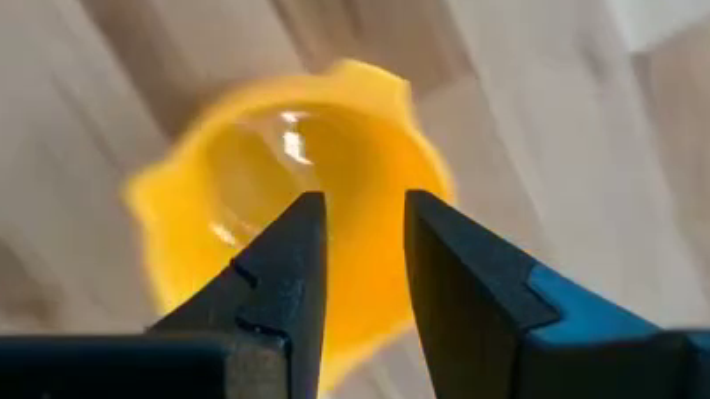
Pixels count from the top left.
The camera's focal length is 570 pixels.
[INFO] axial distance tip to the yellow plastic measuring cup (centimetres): 5.6
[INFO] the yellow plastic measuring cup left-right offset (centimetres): left 1.4
